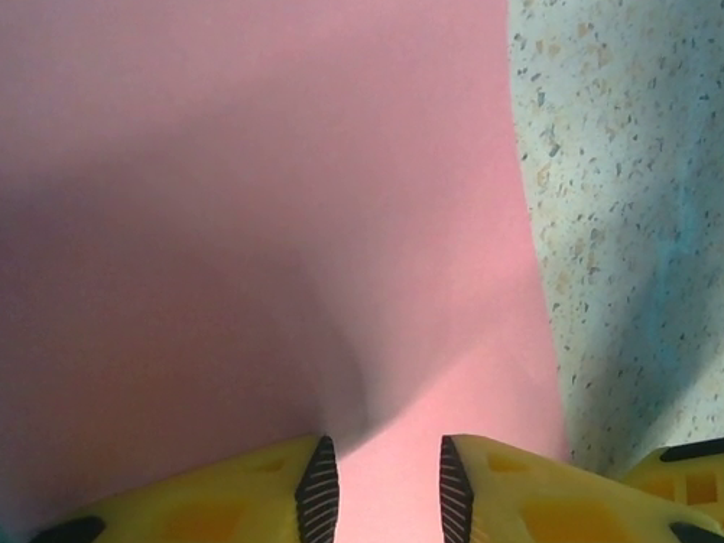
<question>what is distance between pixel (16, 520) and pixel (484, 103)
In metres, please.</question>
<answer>That's roughly 0.089 metres.</answer>
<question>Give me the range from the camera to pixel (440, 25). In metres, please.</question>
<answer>Maybe 0.084 metres.</answer>
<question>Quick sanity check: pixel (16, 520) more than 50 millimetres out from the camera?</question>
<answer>yes</answer>
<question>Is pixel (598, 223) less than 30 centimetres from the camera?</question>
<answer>yes</answer>
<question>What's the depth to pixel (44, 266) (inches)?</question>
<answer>I'd say 2.4 inches.</answer>
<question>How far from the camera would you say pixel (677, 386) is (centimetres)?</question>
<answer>I'd estimate 18.7 centimetres.</answer>
